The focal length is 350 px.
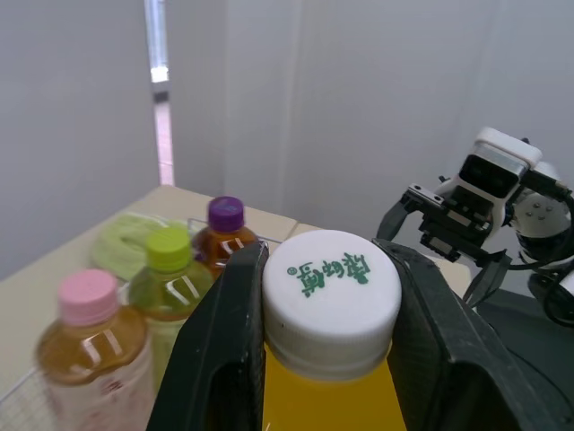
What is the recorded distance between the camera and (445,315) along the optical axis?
64mm

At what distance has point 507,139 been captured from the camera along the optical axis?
247 millimetres

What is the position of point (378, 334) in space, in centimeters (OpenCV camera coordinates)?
(1.8, 2.4, 7.1)

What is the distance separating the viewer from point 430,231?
0.289 m

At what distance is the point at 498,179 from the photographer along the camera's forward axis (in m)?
0.240

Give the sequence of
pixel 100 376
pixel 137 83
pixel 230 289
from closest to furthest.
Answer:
pixel 230 289 < pixel 100 376 < pixel 137 83

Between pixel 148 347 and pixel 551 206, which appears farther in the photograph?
pixel 551 206

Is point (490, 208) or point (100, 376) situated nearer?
point (100, 376)

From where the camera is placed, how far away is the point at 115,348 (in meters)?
0.206

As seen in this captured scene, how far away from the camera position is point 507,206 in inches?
11.06

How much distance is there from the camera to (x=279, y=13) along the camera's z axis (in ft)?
3.170

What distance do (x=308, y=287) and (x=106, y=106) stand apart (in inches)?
35.41

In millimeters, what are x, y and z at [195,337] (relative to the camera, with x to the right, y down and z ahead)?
(-16, 21, 62)

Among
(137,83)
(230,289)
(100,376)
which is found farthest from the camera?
(137,83)

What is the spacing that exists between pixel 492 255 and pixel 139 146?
0.875 m

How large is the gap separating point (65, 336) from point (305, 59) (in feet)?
3.411

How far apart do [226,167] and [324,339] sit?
3.179 feet

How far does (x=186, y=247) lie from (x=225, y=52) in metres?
0.764

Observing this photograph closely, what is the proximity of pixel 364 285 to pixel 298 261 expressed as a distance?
0.051 ft

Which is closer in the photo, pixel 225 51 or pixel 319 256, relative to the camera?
pixel 319 256

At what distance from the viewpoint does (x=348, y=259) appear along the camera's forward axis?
8.0cm

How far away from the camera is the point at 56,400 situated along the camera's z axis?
21.7 centimetres

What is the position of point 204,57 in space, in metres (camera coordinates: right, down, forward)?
(-0.217, -0.407, 0.898)
